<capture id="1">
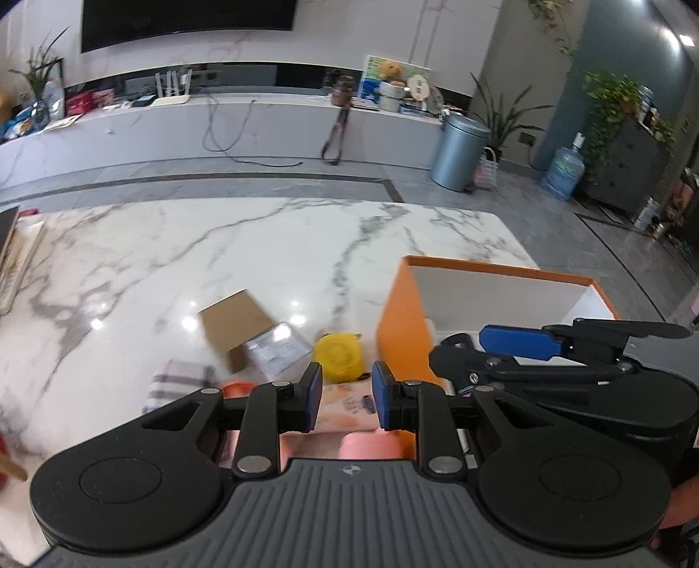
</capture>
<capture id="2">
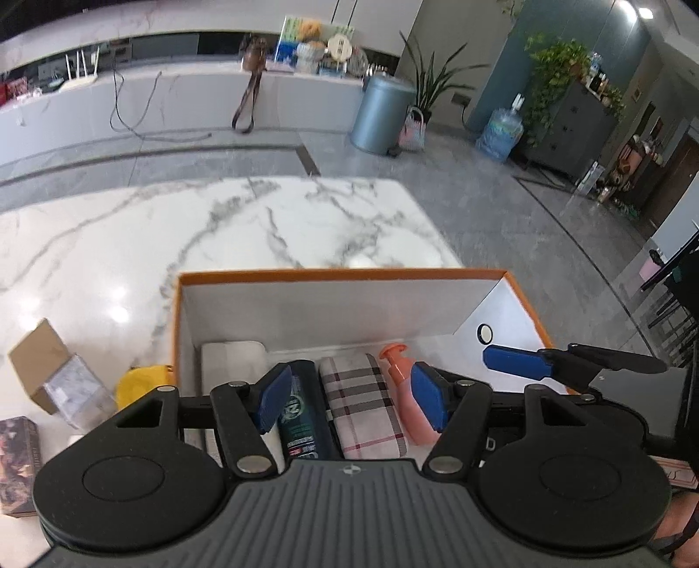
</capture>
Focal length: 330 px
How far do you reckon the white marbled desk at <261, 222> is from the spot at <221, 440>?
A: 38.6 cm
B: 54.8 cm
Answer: A
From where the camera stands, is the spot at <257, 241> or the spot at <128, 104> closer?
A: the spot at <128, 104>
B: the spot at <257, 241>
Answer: B
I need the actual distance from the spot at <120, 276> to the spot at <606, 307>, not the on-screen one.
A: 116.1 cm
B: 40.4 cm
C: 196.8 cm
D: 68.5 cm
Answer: C
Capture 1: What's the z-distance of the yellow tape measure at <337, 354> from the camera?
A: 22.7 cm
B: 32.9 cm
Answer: B
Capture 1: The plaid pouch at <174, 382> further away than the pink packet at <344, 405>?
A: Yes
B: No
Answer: B
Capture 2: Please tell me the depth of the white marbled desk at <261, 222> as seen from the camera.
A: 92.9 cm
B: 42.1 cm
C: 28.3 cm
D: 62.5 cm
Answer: B
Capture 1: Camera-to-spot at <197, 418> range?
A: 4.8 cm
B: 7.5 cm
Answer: B
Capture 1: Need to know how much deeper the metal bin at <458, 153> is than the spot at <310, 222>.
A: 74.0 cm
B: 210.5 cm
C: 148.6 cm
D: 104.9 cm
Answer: D
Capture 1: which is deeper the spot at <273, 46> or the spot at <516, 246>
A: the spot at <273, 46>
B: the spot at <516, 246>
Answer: A
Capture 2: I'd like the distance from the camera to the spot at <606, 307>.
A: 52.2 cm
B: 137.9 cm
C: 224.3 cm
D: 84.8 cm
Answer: B
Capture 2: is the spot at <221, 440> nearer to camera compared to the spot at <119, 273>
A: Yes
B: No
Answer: A
